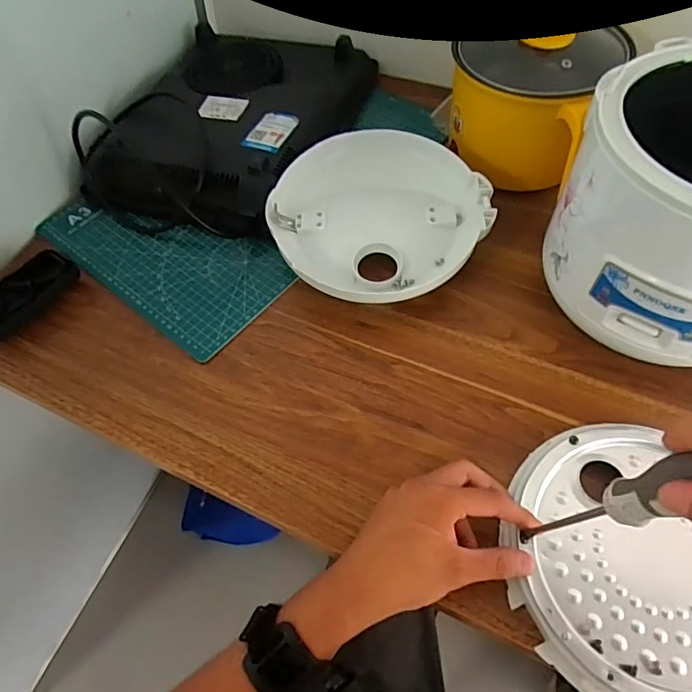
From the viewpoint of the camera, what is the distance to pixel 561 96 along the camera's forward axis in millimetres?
460

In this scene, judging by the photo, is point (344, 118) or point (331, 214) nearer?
point (331, 214)

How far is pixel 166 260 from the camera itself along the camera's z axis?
0.535 m

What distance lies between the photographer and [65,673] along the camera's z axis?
100.8cm

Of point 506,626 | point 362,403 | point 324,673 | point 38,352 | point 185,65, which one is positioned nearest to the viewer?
point 324,673

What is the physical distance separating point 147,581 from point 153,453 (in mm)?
879

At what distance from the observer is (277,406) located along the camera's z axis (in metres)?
0.437

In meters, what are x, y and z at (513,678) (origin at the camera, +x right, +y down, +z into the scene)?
(0.304, 0.603, 0.900)

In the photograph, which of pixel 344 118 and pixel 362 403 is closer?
pixel 362 403

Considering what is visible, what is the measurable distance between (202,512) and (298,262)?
2.444 feet

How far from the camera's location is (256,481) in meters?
0.403

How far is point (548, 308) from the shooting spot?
1.554 feet

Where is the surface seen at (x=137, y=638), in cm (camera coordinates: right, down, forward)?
(-46.0, 64.4, 109.2)

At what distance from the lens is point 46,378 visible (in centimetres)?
46.9

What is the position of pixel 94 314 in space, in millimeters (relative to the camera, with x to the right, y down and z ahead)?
(-258, -33, 509)

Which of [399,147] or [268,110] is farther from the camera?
[268,110]

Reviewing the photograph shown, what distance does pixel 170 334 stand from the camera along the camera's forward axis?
482 millimetres

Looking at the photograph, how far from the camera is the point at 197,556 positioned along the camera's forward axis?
1181 mm

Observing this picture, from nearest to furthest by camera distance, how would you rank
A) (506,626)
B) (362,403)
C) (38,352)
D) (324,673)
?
(324,673) → (506,626) → (362,403) → (38,352)

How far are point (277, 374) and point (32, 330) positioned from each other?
254 millimetres

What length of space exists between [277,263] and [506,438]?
0.287 m

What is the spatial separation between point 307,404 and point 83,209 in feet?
1.252

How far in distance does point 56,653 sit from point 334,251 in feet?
3.441
